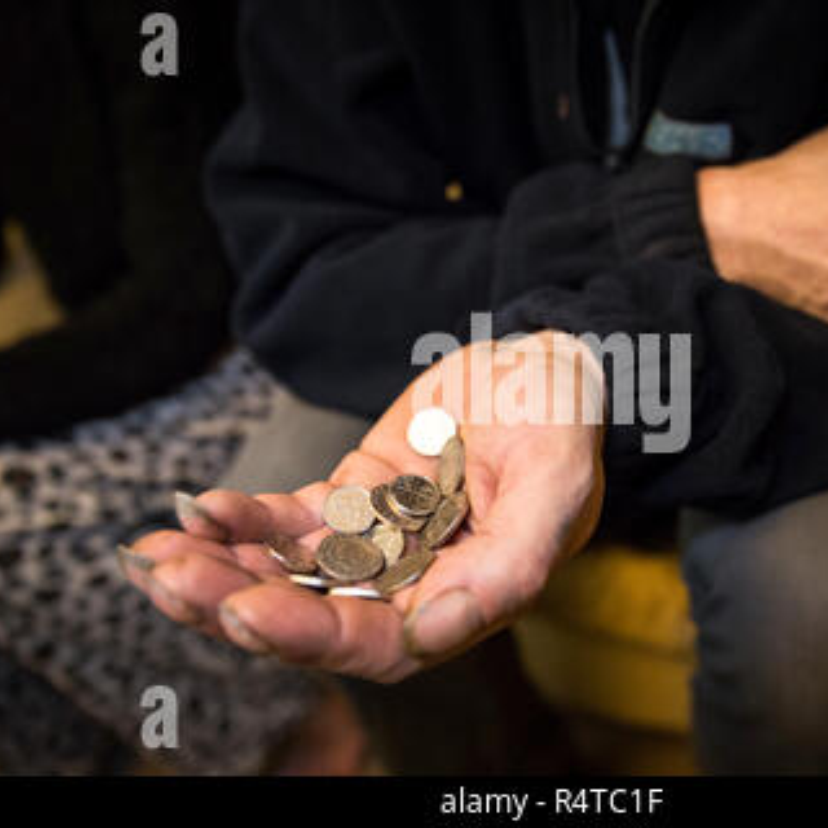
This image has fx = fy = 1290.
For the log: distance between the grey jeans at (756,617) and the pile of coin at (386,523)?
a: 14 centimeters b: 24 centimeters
b
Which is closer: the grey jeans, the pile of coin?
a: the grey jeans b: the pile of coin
b
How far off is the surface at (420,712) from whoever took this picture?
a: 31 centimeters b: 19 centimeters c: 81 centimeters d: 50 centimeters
c
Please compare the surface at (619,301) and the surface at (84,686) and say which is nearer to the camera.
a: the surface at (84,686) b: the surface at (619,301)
b
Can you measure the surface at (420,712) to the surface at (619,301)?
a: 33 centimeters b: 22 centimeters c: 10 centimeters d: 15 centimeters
a
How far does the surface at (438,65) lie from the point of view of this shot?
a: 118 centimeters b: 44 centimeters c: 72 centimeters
c
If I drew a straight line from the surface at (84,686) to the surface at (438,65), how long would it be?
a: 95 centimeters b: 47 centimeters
b
